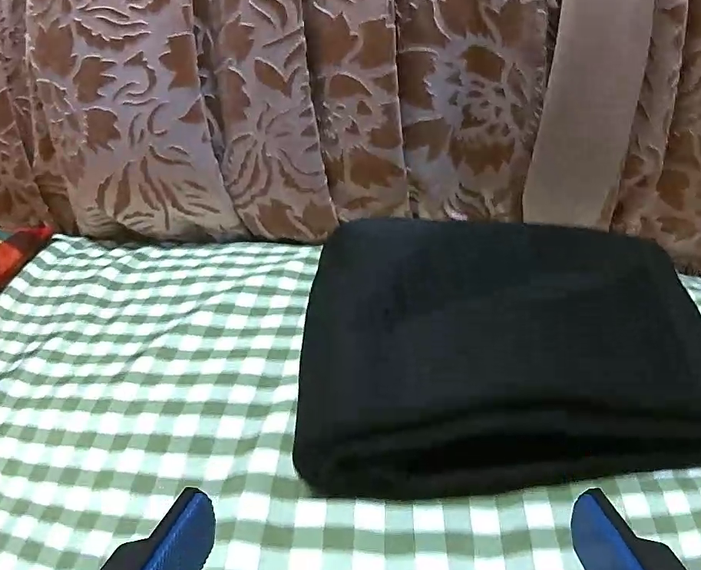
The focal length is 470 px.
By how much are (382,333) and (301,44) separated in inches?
10.79

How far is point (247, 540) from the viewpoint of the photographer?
7.57 inches

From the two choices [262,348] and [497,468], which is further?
[262,348]

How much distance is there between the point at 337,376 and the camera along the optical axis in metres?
0.224

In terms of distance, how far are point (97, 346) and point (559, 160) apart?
44.4 cm

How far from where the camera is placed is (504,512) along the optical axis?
0.206 m

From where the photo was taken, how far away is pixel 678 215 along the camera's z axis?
438 mm

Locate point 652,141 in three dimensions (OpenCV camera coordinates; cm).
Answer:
(29.2, -15.7, 38.9)

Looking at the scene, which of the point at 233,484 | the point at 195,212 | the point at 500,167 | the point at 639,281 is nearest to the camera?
the point at 233,484

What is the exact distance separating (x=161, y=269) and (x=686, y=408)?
0.463m

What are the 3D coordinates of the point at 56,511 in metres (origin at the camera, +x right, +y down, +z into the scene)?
(-0.173, 0.118, 0.210)

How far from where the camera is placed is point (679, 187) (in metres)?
0.417

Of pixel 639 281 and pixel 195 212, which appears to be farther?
pixel 195 212

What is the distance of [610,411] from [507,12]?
0.333m

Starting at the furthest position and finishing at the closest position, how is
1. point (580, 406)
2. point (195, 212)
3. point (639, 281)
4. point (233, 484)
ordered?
point (195, 212) → point (639, 281) → point (233, 484) → point (580, 406)

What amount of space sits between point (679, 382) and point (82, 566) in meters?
0.331

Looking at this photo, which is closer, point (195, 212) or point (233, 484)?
point (233, 484)

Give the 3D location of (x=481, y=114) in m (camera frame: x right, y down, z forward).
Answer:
(0.116, -0.161, 0.408)

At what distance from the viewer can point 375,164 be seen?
1.436 feet

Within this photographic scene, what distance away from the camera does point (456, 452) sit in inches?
7.85

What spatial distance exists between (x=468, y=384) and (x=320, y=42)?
0.325m

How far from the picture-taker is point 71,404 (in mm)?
287

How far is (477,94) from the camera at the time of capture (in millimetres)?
394
